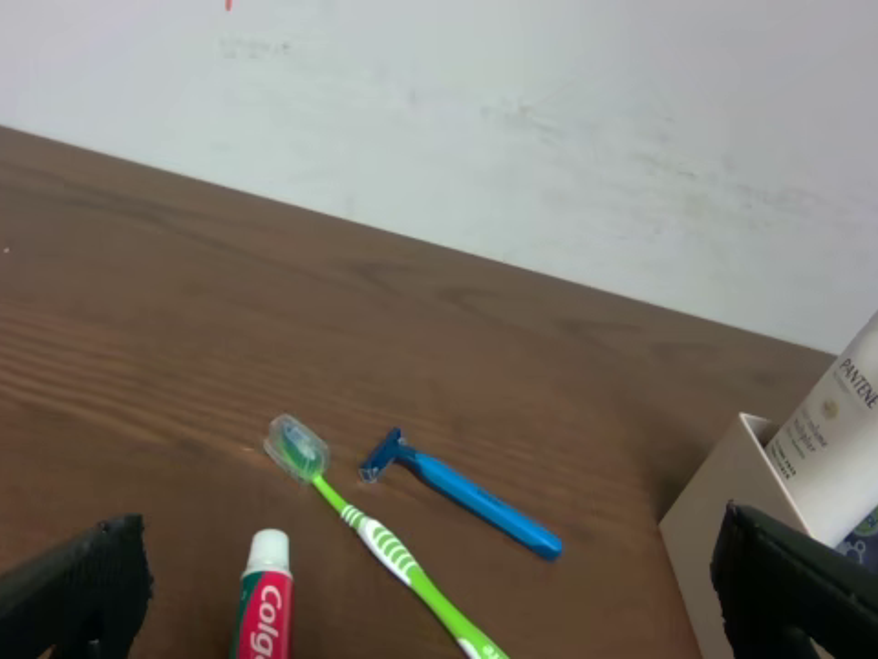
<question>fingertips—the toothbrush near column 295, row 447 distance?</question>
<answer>23.1 cm.</answer>
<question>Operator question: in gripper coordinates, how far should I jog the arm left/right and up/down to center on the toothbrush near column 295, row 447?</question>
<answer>6.6 cm to the left / 12.1 cm down.</answer>
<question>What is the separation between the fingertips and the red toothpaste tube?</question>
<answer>17.0 cm.</answer>
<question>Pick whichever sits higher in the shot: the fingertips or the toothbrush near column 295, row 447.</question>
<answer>The toothbrush near column 295, row 447.</answer>
